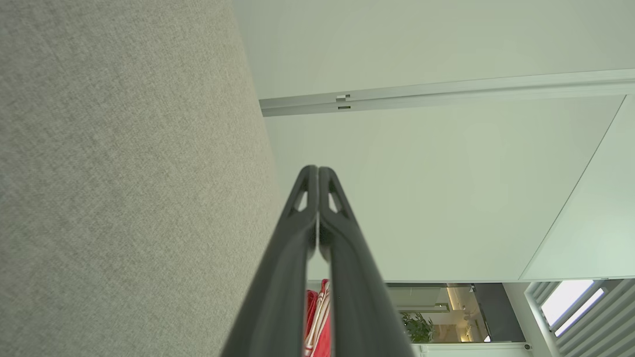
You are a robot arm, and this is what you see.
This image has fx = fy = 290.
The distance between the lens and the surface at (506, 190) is 90.1 centimeters.
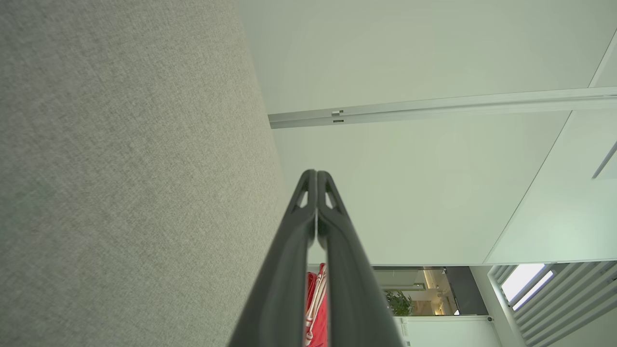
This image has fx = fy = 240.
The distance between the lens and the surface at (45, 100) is 10.0 centimeters.
